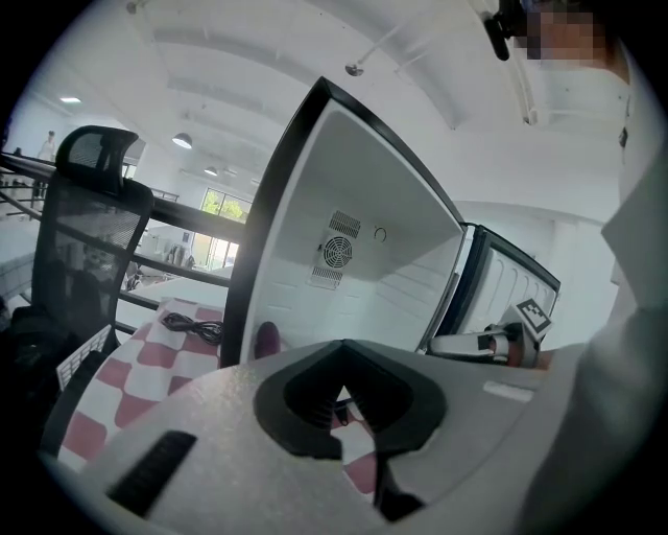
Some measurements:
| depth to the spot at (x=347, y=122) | 14.3 centimetres |
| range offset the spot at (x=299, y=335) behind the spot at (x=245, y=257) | 28.3 centimetres |
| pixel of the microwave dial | Not visible |
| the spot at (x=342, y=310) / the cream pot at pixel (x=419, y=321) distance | Not in this picture |
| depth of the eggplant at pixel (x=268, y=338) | 31.2 centimetres |
